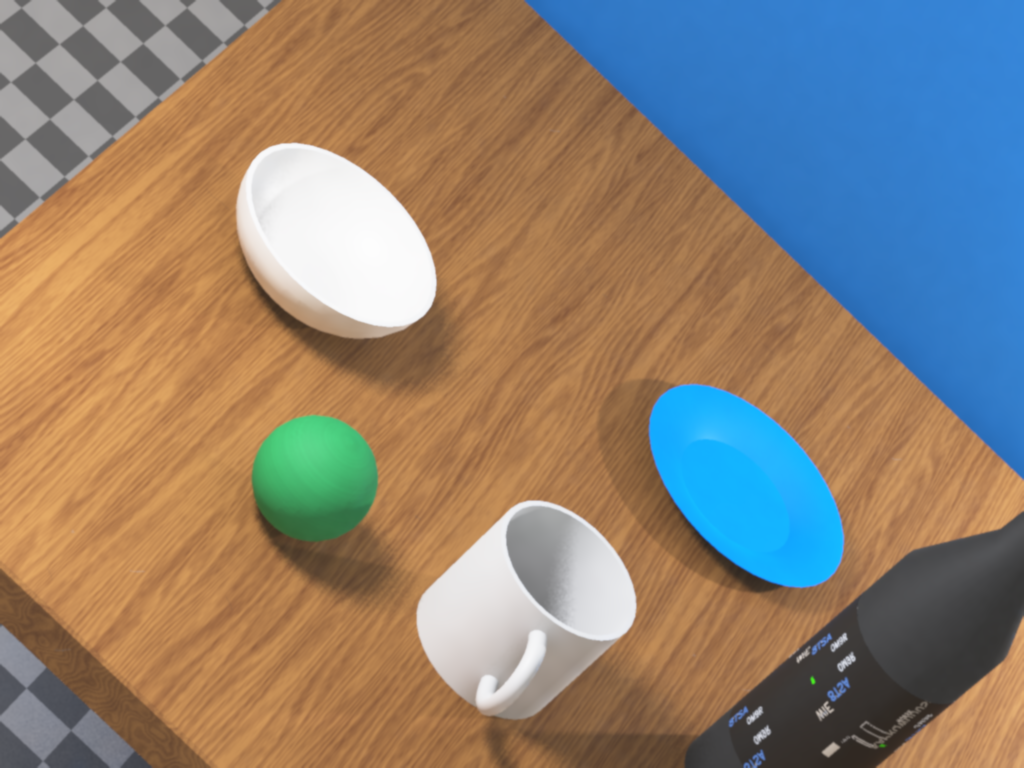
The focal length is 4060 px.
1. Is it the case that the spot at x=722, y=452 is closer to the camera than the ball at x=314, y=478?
Nope.
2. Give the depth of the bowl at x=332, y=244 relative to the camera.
2.33 m.
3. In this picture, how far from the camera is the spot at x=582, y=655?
2.14 m.
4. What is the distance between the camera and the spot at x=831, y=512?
2.46 m.
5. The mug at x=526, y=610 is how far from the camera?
2.12 m.
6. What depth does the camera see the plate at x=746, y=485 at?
2.44 m.
